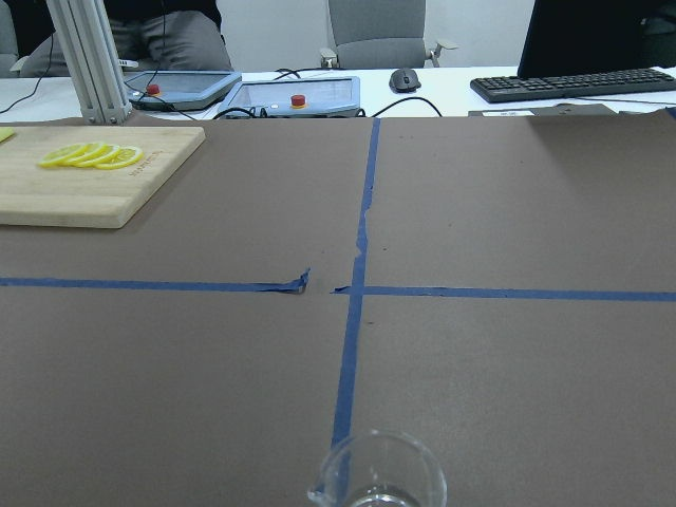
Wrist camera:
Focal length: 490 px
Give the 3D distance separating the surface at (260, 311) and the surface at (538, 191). 31.9 centimetres
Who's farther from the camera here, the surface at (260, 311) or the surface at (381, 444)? the surface at (260, 311)
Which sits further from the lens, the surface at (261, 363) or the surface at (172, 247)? the surface at (172, 247)
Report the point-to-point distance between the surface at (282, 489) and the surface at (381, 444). 5.8 centimetres
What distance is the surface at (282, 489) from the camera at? 25.3 centimetres
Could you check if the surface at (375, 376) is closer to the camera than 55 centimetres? yes
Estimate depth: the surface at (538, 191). 50.9 centimetres
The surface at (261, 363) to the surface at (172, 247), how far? 17.8 centimetres
